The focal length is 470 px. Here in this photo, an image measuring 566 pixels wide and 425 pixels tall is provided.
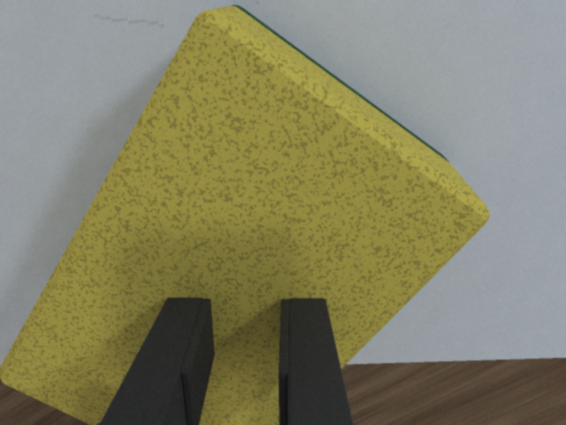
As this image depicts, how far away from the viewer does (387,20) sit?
0.374 feet

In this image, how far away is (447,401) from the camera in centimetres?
16.6

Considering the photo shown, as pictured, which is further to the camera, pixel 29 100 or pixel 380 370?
pixel 380 370

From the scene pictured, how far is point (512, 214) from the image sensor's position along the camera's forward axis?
5.28 inches

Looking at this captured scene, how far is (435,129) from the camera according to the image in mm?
125

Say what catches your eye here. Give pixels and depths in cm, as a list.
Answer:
- sponge (242, 225): 9.9 cm

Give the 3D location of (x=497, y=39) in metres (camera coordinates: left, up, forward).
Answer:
(-0.052, 0.042, 0.115)

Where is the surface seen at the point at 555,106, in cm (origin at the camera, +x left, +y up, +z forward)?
(-7.0, 2.7, 12.1)

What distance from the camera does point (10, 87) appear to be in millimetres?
124

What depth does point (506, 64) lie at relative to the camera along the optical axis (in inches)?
4.61

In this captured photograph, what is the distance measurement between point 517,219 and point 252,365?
0.085 metres

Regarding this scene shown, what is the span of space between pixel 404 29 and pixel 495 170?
4.6cm

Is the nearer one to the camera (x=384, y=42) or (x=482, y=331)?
(x=384, y=42)

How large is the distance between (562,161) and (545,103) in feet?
0.057

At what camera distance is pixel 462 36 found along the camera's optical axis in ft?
0.377

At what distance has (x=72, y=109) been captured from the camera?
0.415ft

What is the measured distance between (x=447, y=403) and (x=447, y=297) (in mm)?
46
